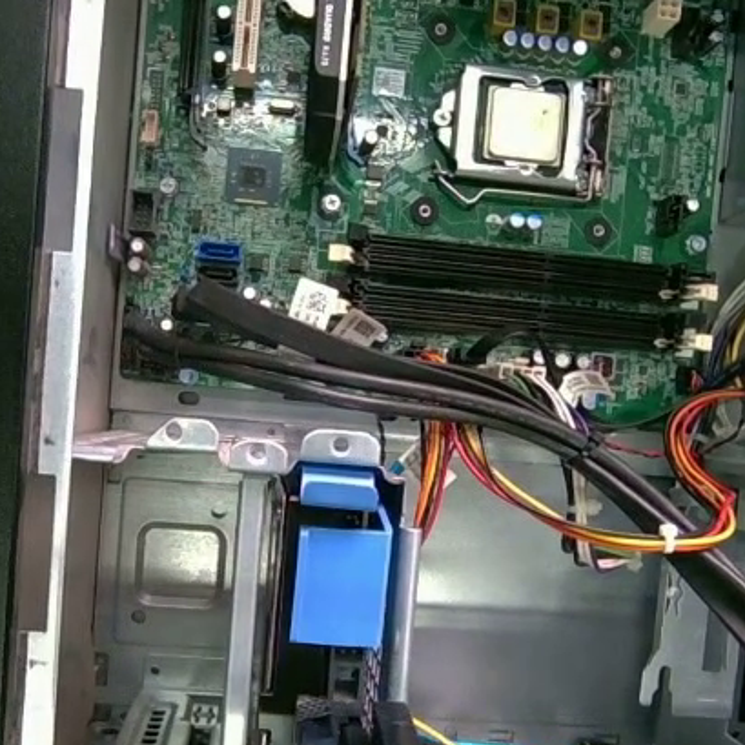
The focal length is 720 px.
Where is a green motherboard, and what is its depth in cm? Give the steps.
Position in the image: (224, 172)
Endpoints: (135, 161), (718, 161)
Size in pixels = 718 - 135 = 583 px
Real size ~ 24.7 cm
Distance from the camera = focal length * real size / size in pixels = 720 * 24.7 / 583 = 30.5 cm
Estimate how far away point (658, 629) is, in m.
0.268
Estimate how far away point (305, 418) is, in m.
0.304
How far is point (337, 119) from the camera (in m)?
0.230
